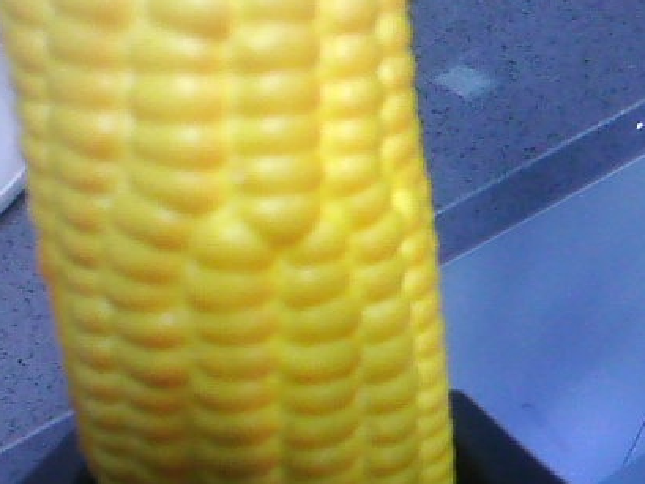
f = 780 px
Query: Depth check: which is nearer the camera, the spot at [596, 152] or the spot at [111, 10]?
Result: The spot at [111, 10]
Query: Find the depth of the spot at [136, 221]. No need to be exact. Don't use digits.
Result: Seven centimetres
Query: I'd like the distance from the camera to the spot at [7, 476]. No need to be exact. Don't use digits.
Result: Thirty-four centimetres
